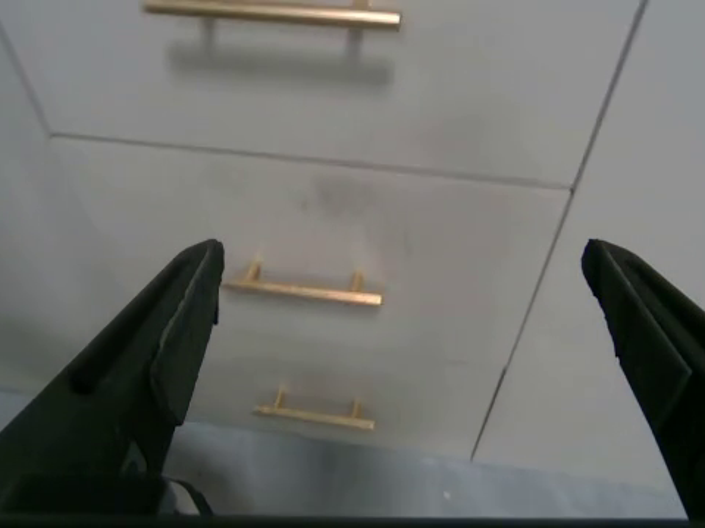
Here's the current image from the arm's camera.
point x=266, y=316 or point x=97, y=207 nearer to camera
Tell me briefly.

It's point x=97, y=207.

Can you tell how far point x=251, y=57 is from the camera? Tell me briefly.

I'd say 30.1 cm.

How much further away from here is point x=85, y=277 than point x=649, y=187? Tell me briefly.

My estimate is 15.8 cm.

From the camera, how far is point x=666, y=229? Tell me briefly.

Roughly 35.6 cm from the viewpoint.

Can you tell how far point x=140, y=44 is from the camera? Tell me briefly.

It's 30.4 cm away.

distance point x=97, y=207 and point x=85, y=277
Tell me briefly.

They're about 11.2 cm apart.

